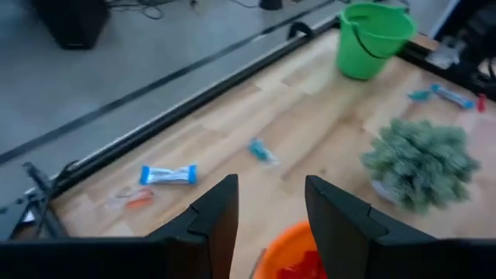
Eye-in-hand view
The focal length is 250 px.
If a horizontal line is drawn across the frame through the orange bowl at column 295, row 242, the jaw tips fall above it.
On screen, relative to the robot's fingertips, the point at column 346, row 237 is lower.
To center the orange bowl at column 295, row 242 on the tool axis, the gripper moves 3.8 centimetres right and 13.8 centimetres down.
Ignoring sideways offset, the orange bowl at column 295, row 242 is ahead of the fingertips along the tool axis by 11.9 centimetres.
